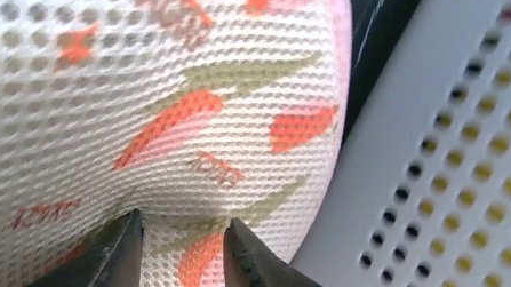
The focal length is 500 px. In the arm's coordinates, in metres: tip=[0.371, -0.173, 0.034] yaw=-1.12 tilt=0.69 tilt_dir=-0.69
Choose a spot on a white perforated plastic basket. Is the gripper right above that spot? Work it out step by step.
White perforated plastic basket: at (502, 204)
Going straight down, the gripper lands at: (179, 226)
Error right in the picture ≈ 0.094 m
Error up in the picture ≈ -0.005 m, ignoring height (the point only appears above the landing spot because of the viewpoint)
Picture right, in the arm's axes = (cos(yaw), sin(yaw)) = (cos(-1.12), sin(-1.12)) = (0.436, -0.900)
Picture up, in the arm's axes = (-sin(yaw), cos(yaw)) = (0.900, 0.436)
Move = error right × picture right + error up × picture up = 0.094 × (0.436, -0.900) + (-0.005) × (0.900, 0.436) = (0.036, -0.087) m
New position = tip + move = (0.371, -0.173) + (0.036, -0.087) = (0.407, -0.260) m
Length of the move = √(0.036² + (-0.087)²) = 0.094 m
Lined up (within 0.02 m)? 0.094 ≥ 0.02, so no
